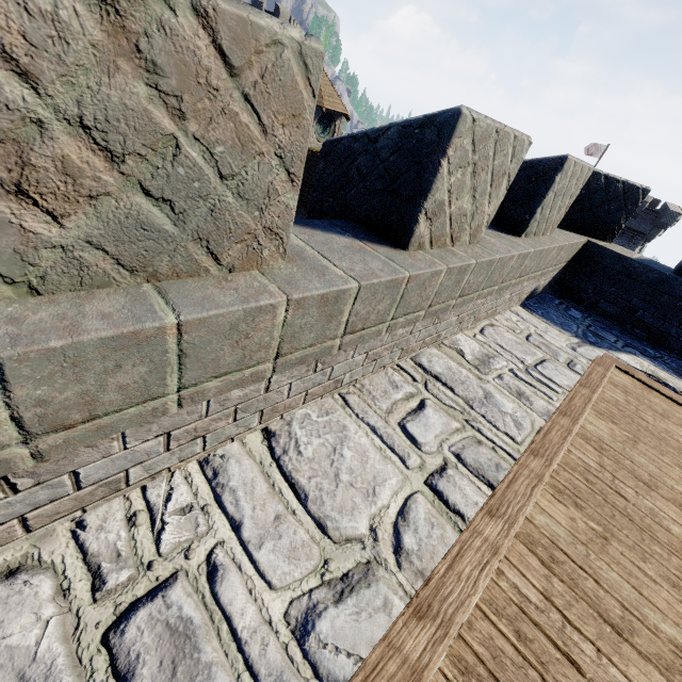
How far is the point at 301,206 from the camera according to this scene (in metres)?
23.9

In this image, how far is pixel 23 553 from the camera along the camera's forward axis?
144cm

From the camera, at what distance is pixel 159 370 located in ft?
4.58

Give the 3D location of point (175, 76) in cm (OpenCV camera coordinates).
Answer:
(-53, -85, 110)

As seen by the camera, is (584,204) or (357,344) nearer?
(357,344)

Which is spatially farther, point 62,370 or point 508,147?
point 508,147

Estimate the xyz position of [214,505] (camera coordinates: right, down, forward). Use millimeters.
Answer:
(-665, 867, 1795)

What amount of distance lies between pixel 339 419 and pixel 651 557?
2.28 meters

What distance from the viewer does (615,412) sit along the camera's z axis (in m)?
3.62

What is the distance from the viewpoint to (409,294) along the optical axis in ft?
8.31

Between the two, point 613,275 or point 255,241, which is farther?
point 613,275

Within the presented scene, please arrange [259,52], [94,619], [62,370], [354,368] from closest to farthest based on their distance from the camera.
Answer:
[62,370], [259,52], [94,619], [354,368]

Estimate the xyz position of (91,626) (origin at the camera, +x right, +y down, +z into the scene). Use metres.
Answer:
(-0.97, 1.11, 1.32)

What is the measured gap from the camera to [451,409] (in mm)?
2932

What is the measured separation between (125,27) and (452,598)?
102 inches

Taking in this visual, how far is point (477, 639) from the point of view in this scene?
1.64 m

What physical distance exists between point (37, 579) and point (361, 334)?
1.99m

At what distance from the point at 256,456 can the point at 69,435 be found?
100 centimetres

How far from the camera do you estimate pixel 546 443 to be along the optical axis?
2.86 meters

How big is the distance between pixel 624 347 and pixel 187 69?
639 centimetres

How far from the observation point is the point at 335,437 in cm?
236

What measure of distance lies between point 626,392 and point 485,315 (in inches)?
72.2

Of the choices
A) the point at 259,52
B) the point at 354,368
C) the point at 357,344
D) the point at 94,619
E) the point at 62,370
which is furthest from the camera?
the point at 354,368
